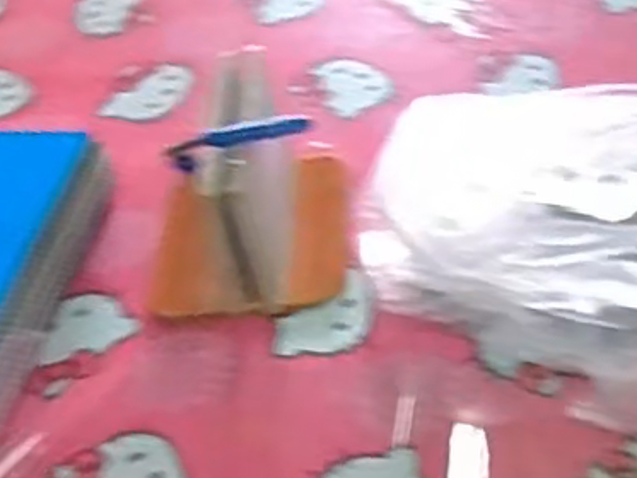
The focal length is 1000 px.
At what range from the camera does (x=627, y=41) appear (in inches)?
32.80

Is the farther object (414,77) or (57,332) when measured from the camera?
(414,77)

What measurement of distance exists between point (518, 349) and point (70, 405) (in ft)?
0.95

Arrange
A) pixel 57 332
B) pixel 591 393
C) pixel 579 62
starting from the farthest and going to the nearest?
pixel 579 62 > pixel 57 332 > pixel 591 393

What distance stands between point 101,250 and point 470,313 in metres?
0.28

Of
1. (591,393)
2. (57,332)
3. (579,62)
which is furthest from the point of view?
(579,62)

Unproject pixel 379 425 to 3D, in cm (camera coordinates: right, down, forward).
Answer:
(4.0, 11.5, 62.9)

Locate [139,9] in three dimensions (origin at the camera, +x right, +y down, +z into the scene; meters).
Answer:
(-0.170, -0.224, 1.001)

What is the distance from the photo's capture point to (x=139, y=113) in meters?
0.89

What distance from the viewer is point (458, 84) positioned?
841 mm

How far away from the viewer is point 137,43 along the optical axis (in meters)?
0.97

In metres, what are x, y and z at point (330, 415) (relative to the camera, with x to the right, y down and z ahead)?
(0.010, 0.109, 0.638)

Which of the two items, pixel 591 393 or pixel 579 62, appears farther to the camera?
pixel 579 62

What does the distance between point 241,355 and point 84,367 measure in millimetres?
105

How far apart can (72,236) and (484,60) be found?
1.199 feet

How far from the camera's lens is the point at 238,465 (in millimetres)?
625

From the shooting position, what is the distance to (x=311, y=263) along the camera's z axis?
2.326 ft

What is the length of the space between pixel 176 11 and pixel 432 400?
20.66 inches

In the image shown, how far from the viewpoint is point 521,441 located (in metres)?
0.59

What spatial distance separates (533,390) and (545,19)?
39.6 cm

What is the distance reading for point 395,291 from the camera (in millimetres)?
672

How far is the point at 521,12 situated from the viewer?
2.923 feet
